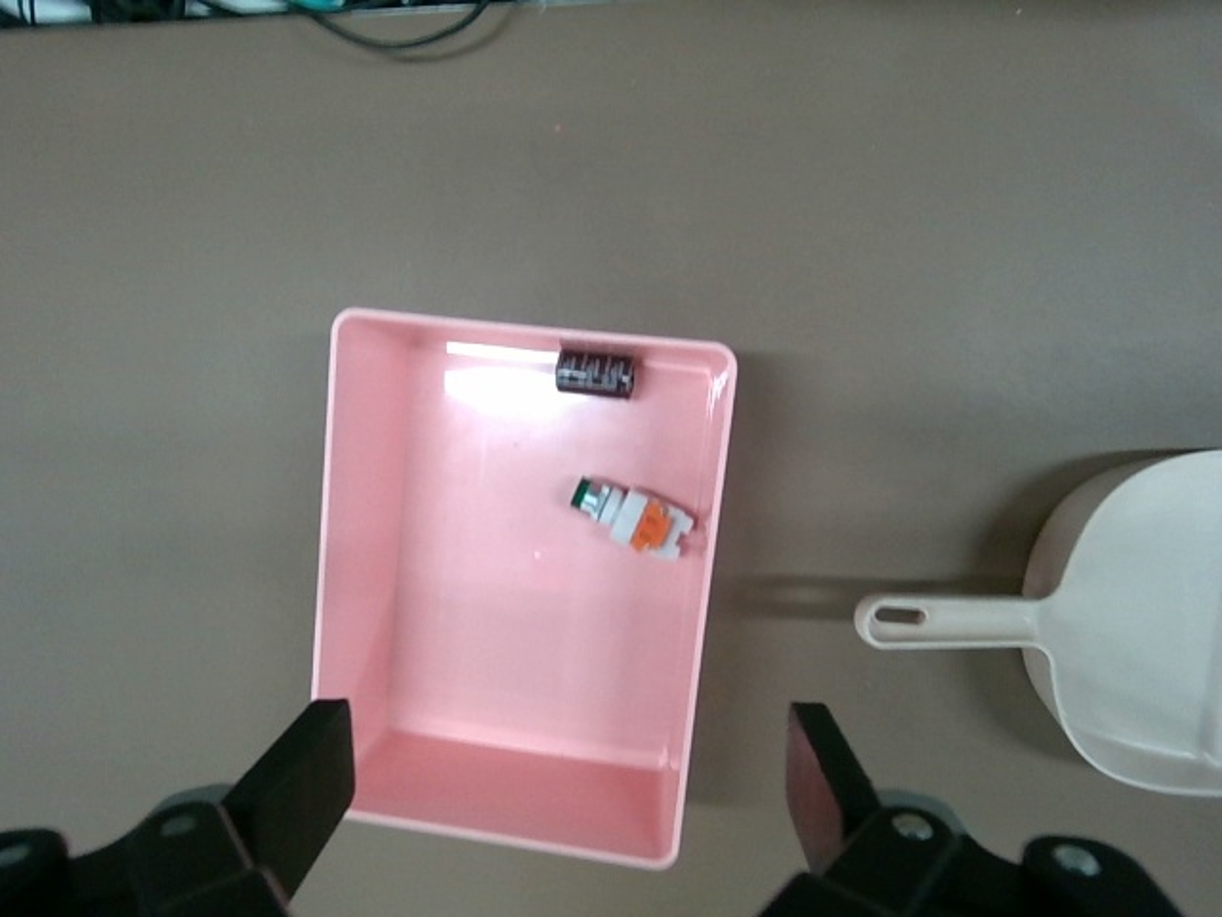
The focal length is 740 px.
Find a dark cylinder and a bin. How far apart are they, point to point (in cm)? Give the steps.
Dark cylinder: at (594, 371), depth ≈ 50.5 cm
Bin: at (363, 572), depth ≈ 51.1 cm
Offset in the image plane ≈ 21.1 cm
Depth offset = 51.1 − 50.5 = 0.6 cm
Straight-line distance = √(offset in the image plane² + depth offset²) = √(21.1² + 0.6²) = 21.1 cm
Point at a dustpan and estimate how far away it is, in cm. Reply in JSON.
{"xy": [1135, 640], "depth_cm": 50.8}
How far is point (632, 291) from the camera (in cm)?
52.7
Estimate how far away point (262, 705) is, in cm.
58.1
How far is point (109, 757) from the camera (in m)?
0.597
